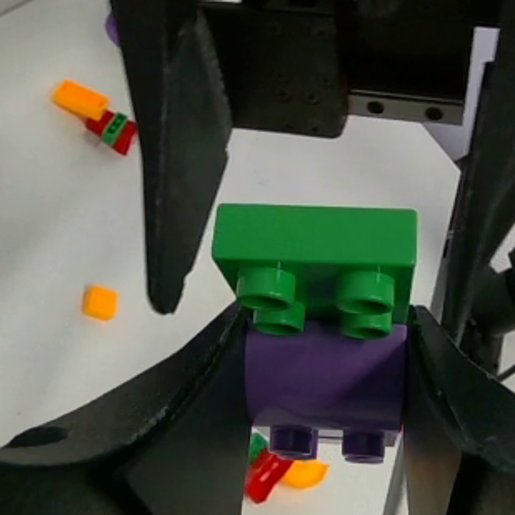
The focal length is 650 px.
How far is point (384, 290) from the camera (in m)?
0.100
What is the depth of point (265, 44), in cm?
19.9
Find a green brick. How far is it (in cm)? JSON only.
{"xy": [295, 262], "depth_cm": 9.9}
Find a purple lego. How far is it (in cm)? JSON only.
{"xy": [320, 379], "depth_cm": 12.3}
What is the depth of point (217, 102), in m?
0.204
